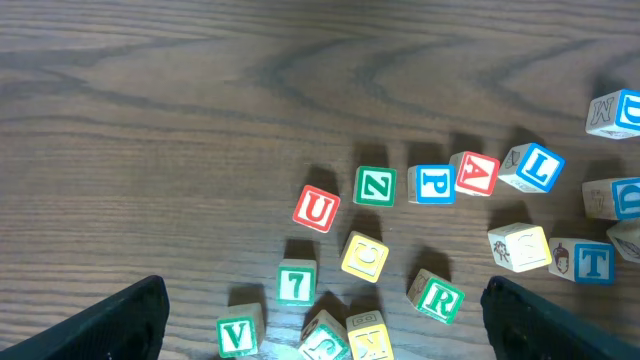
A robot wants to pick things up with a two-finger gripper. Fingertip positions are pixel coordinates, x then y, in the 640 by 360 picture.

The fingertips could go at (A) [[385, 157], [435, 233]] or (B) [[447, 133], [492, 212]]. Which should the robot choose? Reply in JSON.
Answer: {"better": "B", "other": "slips"}

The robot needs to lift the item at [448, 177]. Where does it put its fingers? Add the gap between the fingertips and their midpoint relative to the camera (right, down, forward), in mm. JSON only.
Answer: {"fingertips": [[438, 146], [454, 212]], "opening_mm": 58, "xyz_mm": [106, -1, 277]}

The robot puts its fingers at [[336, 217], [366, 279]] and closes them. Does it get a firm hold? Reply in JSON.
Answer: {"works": false, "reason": "blocked"}

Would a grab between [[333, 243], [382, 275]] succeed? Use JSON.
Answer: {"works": true}

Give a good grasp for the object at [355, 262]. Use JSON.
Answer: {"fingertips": [[332, 239], [390, 264]]}

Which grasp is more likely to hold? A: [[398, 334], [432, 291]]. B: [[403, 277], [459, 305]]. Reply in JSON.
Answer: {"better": "B", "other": "finger_hits_object"}

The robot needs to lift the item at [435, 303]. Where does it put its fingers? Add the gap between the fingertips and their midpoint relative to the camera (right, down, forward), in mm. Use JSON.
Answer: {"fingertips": [[407, 320], [450, 261]], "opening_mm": 62, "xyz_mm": [90, 93, 274]}

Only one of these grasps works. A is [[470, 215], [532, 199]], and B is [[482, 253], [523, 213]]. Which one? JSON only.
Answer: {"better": "B", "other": "misses"}

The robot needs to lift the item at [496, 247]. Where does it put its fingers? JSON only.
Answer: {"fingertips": [[510, 212], [516, 276]]}

